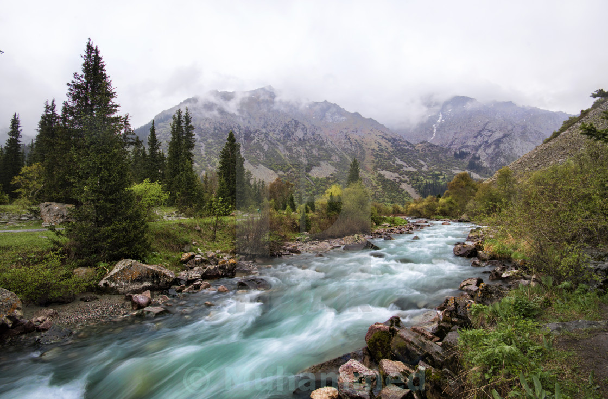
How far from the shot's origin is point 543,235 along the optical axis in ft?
28.3

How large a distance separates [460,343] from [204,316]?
30.6ft

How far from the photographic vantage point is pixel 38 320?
28.1 feet

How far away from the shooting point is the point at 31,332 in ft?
26.7

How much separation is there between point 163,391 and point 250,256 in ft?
45.6

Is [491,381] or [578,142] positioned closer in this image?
[491,381]

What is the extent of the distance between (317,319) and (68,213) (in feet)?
41.3

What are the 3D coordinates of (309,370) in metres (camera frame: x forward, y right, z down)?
(6.77, 0.16, 4.67)

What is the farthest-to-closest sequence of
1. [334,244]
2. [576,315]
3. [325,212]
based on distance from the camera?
[325,212] > [334,244] > [576,315]

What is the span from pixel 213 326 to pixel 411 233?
33.6m

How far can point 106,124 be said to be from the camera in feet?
42.9

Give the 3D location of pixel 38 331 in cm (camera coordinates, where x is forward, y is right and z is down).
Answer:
(825, -885, 439)

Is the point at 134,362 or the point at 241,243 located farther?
the point at 241,243

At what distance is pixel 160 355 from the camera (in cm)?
791

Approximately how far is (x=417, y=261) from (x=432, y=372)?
50.9 ft

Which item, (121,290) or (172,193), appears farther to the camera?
(172,193)

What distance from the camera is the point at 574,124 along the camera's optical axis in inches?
2285

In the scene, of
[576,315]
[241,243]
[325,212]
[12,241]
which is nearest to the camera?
[576,315]

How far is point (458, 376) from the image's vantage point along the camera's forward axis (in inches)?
194

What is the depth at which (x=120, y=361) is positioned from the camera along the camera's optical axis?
746cm

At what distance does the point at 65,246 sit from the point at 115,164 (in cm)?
454

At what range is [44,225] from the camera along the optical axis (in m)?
18.4

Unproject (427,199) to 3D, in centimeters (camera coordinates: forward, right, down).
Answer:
(7881, 3939, -9)
